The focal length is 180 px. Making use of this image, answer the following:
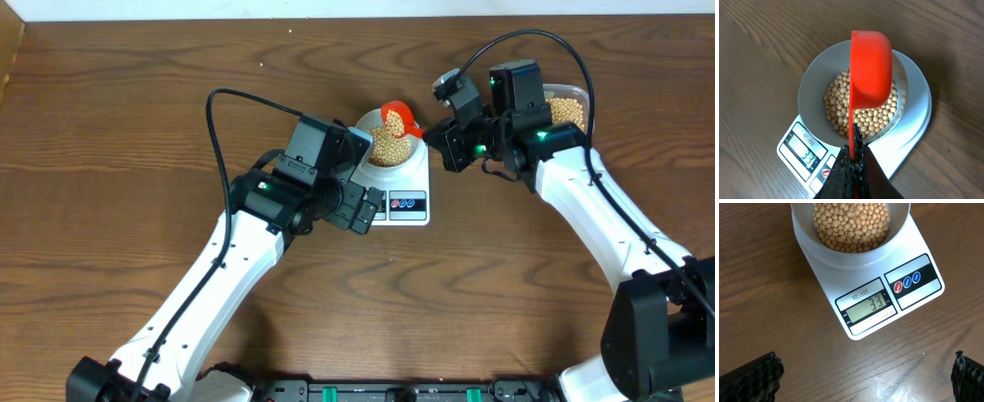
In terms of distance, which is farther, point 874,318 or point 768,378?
point 874,318

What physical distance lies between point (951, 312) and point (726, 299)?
0.316m

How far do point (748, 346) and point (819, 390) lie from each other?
11.2 cm

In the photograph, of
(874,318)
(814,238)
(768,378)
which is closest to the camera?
(768,378)

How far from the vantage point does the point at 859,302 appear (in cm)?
23.5

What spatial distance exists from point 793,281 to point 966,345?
0.875 feet

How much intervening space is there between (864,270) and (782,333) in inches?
5.53

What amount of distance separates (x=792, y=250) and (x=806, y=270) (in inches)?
1.39

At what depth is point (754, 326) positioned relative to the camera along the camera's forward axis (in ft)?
0.833

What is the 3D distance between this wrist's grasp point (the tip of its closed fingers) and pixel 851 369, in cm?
16.6

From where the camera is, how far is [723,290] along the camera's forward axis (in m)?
0.257

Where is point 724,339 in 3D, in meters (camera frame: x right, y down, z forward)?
(-0.168, 0.050, 0.253)

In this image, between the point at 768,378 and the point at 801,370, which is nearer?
the point at 768,378

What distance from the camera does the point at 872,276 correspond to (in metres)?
0.234

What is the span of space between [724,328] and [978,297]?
362 millimetres

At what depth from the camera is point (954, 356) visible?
0.817ft

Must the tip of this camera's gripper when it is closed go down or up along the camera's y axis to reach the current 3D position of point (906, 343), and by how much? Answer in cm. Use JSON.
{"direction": "down", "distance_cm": 2.5}

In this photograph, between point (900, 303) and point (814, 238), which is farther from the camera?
point (900, 303)

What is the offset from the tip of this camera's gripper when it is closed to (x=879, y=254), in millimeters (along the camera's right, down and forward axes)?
(26, -93, 122)

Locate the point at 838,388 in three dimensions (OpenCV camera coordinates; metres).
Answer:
(-0.017, 0.119, 0.248)

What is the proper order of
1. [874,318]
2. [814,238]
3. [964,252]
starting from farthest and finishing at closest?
[964,252], [874,318], [814,238]

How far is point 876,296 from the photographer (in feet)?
0.774

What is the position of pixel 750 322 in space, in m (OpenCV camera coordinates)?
(-0.136, 0.026, 0.254)

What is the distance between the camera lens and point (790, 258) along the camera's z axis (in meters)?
0.259

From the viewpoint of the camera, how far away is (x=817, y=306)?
25.5cm

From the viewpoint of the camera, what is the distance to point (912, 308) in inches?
9.41

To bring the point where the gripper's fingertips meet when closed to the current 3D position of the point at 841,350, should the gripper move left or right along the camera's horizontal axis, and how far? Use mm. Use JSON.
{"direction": "left", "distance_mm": 22}
